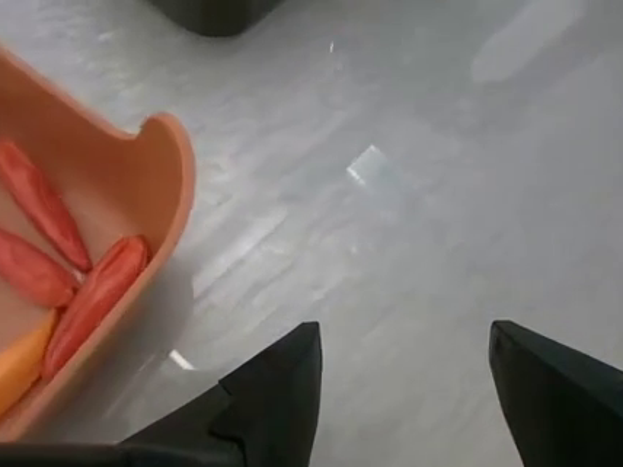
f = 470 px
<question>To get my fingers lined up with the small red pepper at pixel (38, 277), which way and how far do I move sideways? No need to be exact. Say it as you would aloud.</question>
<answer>Left by one hundred twenty-five millimetres</answer>
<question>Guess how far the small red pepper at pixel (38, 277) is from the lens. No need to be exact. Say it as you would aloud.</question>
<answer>One hundred sixty-six millimetres</answer>
